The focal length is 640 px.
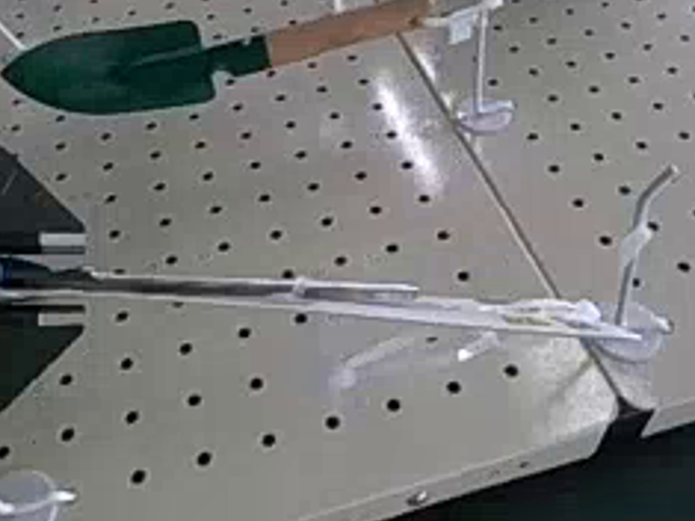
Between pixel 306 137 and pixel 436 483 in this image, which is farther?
pixel 306 137

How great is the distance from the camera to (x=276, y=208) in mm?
369

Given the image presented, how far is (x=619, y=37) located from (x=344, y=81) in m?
0.200

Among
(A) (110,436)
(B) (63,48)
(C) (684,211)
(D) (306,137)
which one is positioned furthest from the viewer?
(D) (306,137)

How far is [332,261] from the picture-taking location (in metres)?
0.343

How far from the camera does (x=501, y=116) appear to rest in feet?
1.337

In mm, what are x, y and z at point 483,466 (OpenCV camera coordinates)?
(58, 88, 273)

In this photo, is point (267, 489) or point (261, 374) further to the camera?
point (261, 374)

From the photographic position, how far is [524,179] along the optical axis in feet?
1.235

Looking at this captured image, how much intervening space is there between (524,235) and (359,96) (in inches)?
6.03

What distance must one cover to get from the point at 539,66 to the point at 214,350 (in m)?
0.294

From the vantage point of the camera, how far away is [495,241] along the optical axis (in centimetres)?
34.8

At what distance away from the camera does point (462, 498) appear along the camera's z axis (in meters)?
0.285

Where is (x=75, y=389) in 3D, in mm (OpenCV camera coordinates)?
(-129, 61, 301)

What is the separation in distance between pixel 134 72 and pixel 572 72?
0.285 meters

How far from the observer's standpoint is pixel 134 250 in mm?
354

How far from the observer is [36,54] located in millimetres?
307

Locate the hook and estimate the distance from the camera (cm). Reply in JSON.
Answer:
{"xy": [634, 256], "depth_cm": 25.6}
